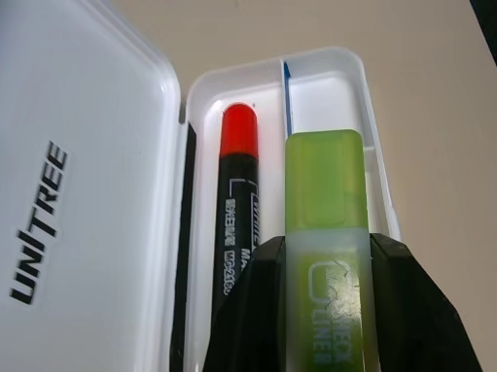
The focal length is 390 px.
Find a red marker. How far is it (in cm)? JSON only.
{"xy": [237, 194], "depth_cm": 15.6}
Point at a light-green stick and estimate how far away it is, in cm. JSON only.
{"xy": [325, 185], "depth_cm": 11.0}
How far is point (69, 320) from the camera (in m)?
0.118
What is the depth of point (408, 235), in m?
0.153
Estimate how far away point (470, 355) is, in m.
0.074
